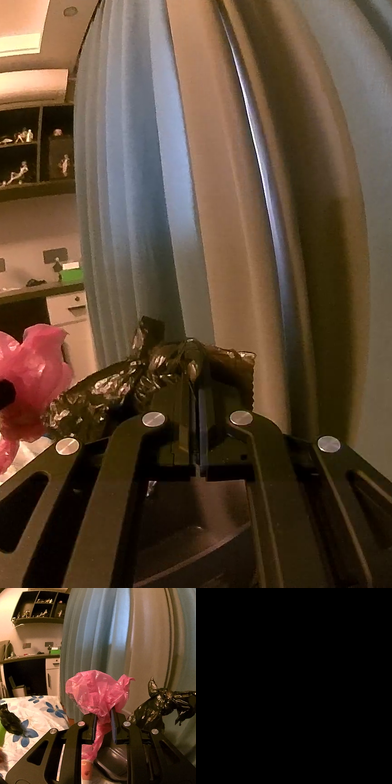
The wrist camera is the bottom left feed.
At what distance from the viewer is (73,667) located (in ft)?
2.684

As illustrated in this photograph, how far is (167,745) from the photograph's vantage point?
0.138 ft

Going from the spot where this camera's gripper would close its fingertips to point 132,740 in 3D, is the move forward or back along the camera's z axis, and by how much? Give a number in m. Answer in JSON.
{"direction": "back", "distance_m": 0.076}

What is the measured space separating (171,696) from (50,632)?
1.910m

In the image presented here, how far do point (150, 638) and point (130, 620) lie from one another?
17.2cm

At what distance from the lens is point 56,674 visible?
3.957ft

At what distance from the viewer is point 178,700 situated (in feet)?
0.384

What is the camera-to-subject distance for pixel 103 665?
60.8 cm

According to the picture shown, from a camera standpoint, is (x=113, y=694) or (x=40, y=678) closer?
(x=113, y=694)

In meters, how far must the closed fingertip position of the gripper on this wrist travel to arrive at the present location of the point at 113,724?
0.050

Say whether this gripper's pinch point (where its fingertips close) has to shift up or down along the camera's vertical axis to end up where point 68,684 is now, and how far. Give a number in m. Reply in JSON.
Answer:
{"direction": "up", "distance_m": 0.034}

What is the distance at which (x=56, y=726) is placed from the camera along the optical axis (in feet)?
0.842

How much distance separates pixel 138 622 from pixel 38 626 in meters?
1.726

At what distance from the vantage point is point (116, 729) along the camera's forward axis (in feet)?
0.232

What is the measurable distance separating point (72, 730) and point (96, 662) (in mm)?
545

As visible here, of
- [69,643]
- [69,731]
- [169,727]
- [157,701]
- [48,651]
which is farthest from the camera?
[48,651]

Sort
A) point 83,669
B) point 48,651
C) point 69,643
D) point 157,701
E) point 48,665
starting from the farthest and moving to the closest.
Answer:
point 48,651
point 48,665
point 69,643
point 83,669
point 157,701

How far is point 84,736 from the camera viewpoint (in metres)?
0.067

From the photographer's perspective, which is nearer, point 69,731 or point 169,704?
point 69,731

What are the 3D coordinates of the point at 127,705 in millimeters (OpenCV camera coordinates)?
(153, 102, 452)

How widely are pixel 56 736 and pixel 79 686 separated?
0.064 metres

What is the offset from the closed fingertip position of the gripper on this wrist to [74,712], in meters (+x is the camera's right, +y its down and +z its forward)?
(-0.266, 0.259, 0.833)

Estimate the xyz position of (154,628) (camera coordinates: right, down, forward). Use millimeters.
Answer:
(221, -234, 262)

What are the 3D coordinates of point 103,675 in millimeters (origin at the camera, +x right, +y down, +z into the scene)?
(8, -14, 121)

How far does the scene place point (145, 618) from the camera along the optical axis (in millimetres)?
286

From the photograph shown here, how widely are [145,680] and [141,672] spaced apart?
3.9cm

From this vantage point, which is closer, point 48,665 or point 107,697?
point 107,697
